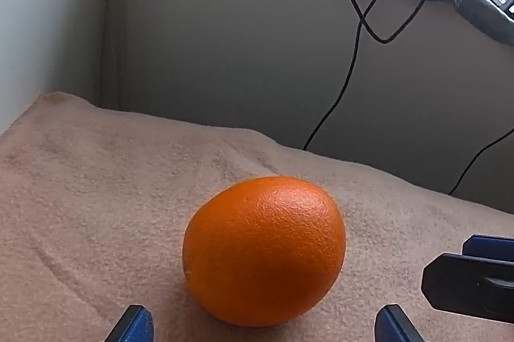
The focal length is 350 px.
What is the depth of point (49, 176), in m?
0.175
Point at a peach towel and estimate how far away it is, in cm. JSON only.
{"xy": [44, 237], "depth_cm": 15.0}
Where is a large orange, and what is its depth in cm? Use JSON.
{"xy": [264, 251], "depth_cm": 12.7}
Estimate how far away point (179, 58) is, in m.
0.345
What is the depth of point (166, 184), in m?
0.202
